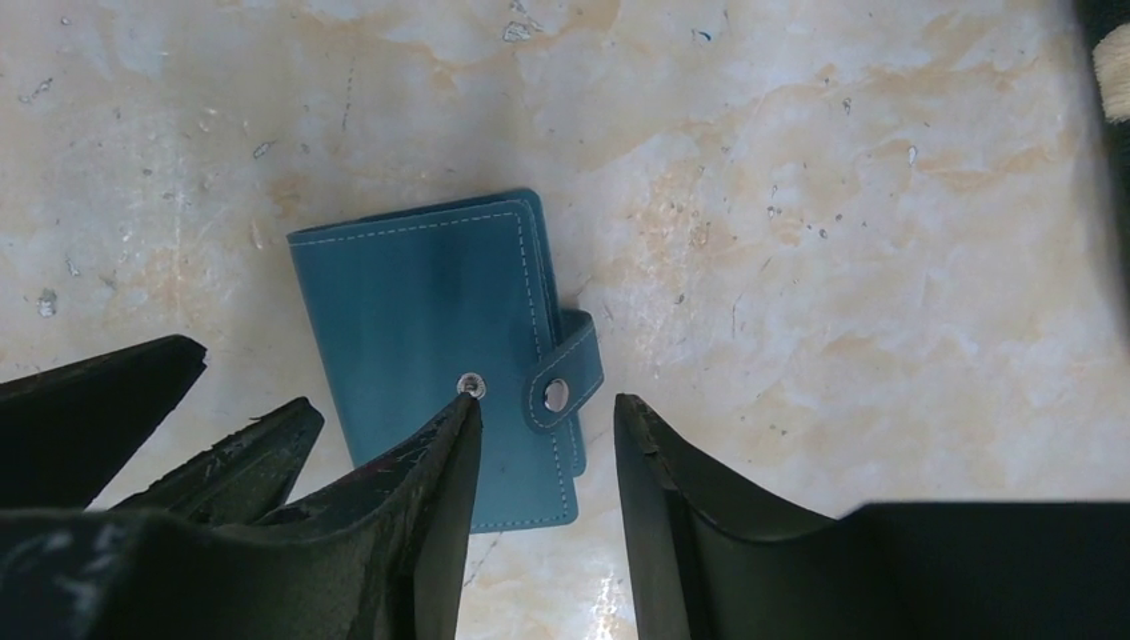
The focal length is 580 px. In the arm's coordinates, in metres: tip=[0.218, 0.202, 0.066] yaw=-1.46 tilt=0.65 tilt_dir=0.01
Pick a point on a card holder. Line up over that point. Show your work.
Card holder: at (441, 323)
Where the gripper would land: (546, 380)
Offset right in the image ≈ -0.030 m
Offset up in the image ≈ 0.015 m
Image right, in the arm's axes = (cos(yaw), sin(yaw)) = (cos(-1.46), sin(-1.46)) = (0.111, -0.994)
Image up, in the arm's axes = (-sin(yaw), cos(yaw)) = (0.994, 0.111)
Move = offset right × image right + offset up × image up = -0.030 × (0.111, -0.994) + 0.015 × (0.994, 0.111) = (0.012, 0.031) m
Goal = tip + move = (0.218, 0.202) + (0.012, 0.031) = (0.230, 0.233) m
Distance to move = √(0.012² + 0.031²) = 0.033 m
Lined up before the move (within 0.02 m)? 0.033 ≥ 0.02, so no
